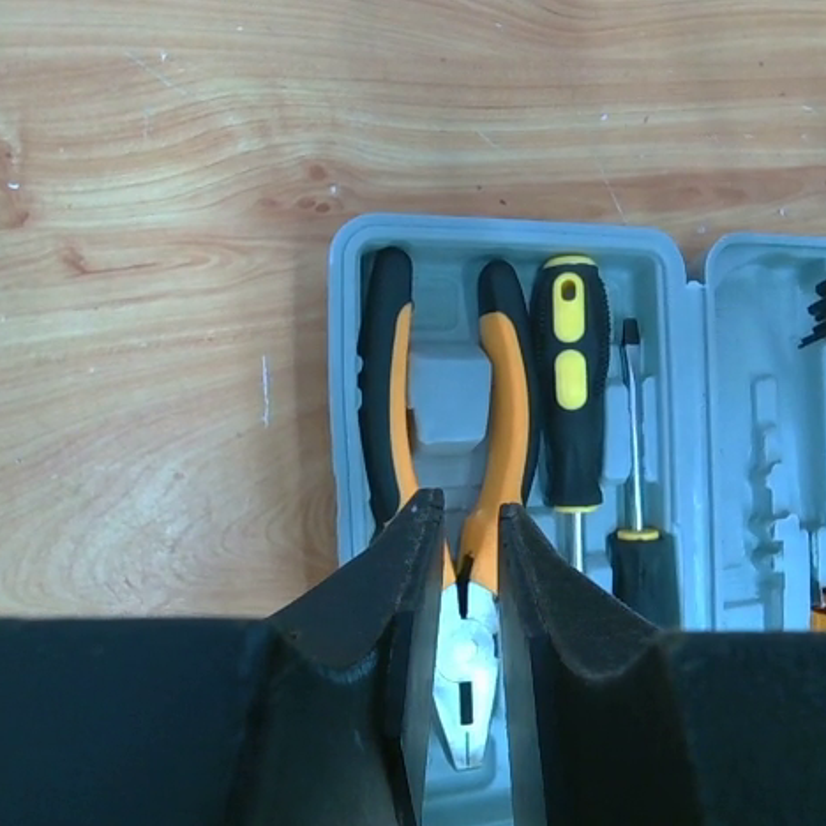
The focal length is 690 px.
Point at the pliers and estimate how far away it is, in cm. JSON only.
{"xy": [505, 403], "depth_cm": 21.9}
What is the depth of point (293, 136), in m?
0.221
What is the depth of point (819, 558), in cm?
26.2
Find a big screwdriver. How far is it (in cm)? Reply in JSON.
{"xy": [569, 376], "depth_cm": 22.0}
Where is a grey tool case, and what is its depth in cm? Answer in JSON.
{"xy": [505, 233], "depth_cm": 21.7}
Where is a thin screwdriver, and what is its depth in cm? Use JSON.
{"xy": [641, 570], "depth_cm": 23.2}
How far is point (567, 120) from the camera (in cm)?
24.9
